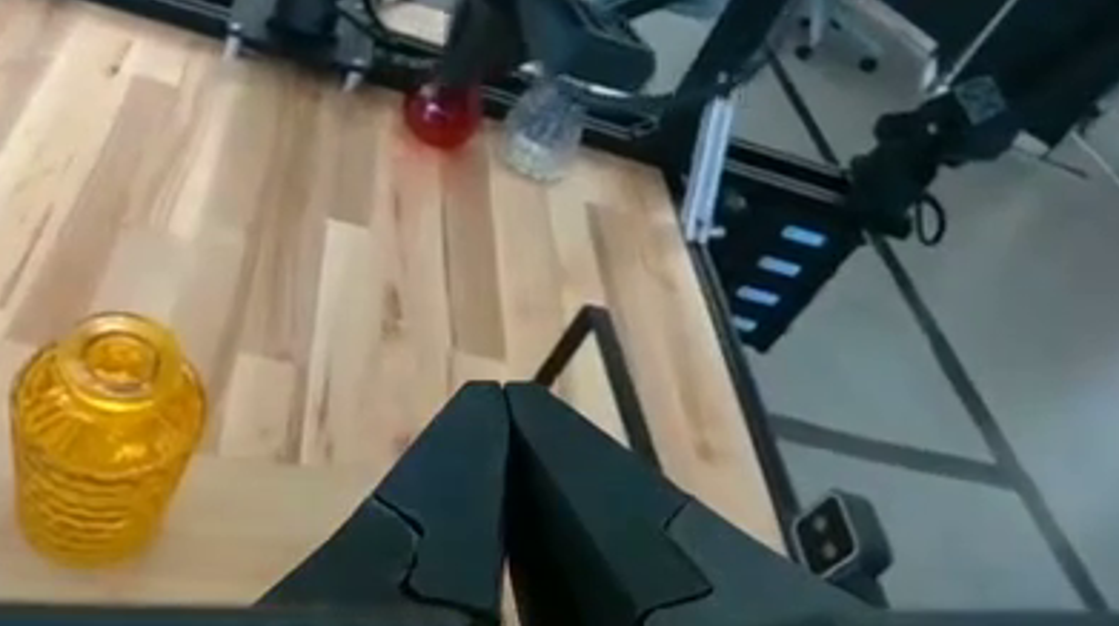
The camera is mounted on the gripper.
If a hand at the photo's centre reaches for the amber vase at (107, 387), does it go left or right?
left

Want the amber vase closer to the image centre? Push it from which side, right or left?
left

